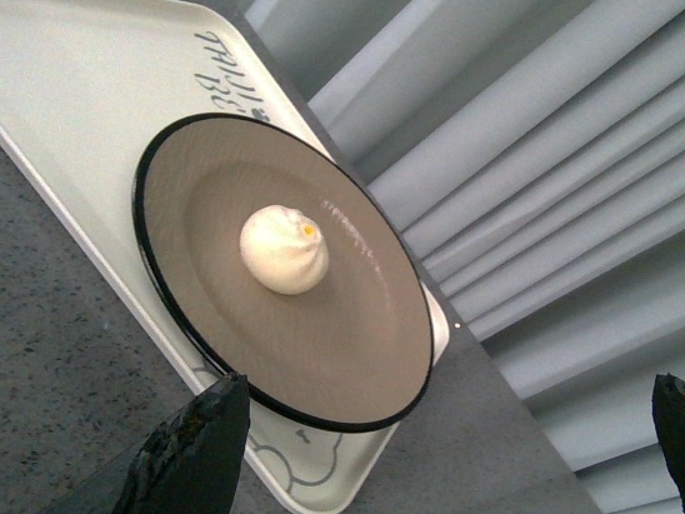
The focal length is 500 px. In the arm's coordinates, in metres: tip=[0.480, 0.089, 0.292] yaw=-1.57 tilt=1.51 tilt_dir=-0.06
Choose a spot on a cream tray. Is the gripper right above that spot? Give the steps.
Cream tray: pixel (104, 64)
Where the gripper would land: below the picture
Error right in the picture ≈ -0.152 m
Error up in the picture ≈ 0.293 m
Picture right, in the arm's axes = (cos(yaw), sin(yaw)) = (cos(-1.57), sin(-1.57)) = (0.001, -1.000)
Picture up, in the arm's axes = (-sin(yaw), cos(yaw)) = (1.000, 0.001)
Move = error right · picture right + error up · picture up = -0.152 · (0.001, -1.000) + 0.293 · (1.000, 0.001) = (0.293, 0.152) m
New position = tip + move = (0.480, 0.089) + (0.293, 0.152) = (0.773, 0.241) m
Distance to move = √(0.293² + 0.152²) = 0.330 m
Lined up (within 0.02 m)? 0.330 ≥ 0.02, so no
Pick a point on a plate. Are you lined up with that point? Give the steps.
Plate: pixel (334, 355)
Where the gripper would land: below the picture
Error right in the picture ≈ 0.066 m
Error up in the picture ≈ 0.157 m
Picture right, in the arm's axes = (cos(yaw), sin(yaw)) = (cos(-1.57), sin(-1.57)) = (0.001, -1.000)
Picture up, in the arm's axes = (-sin(yaw), cos(yaw)) = (1.000, 0.001)
Move = error right · picture right + error up · picture up = 0.066 · (0.001, -1.000) + 0.157 · (1.000, 0.001) = (0.157, -0.066) m
New position = tip + move = (0.480, 0.089) + (0.157, -0.066) = (0.637, 0.023) m
Distance to move = √(0.157² + (-0.066)²) = 0.170 m
Lined up (within 0.02 m)? 0.170 ≥ 0.02, so no
